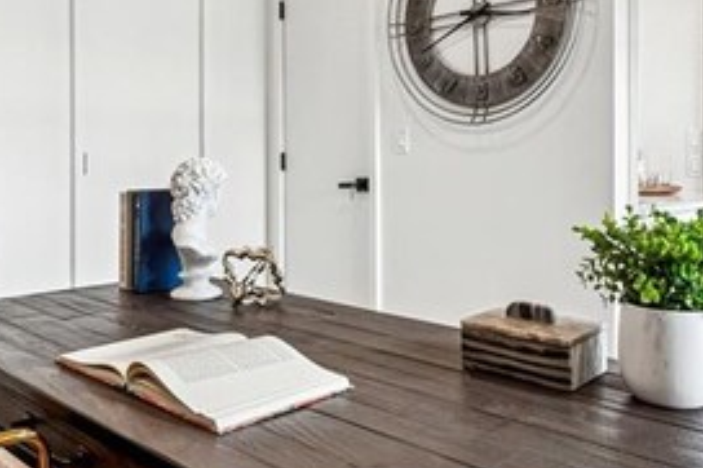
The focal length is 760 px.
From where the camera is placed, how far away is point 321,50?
3780 millimetres

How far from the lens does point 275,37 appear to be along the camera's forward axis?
13.0ft

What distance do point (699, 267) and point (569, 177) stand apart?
1.81m

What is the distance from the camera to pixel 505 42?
3.07 m

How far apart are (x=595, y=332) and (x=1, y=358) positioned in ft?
3.45

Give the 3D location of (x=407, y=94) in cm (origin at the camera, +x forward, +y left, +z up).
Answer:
(344, -25, 64)

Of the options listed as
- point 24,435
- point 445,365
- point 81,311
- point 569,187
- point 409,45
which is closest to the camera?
point 24,435

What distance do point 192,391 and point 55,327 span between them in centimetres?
65

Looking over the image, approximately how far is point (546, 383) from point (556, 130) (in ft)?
6.08

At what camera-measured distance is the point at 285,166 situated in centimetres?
402

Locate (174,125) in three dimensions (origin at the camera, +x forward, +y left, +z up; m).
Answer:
(3.62, 0.85, 0.53)

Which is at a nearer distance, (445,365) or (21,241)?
(445,365)

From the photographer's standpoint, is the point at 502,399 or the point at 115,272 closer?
the point at 502,399

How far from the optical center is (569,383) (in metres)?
1.21

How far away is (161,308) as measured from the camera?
5.97ft

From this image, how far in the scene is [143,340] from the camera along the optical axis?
143cm

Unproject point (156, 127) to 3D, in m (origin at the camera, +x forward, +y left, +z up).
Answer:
(3.55, 0.92, 0.50)

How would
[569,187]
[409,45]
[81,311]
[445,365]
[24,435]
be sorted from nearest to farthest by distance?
[24,435] → [445,365] → [81,311] → [569,187] → [409,45]

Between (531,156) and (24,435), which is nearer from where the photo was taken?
(24,435)

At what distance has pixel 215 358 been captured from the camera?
4.14ft

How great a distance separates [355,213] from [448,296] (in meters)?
0.66

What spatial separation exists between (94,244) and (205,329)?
1.90 meters

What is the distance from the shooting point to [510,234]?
10.2ft
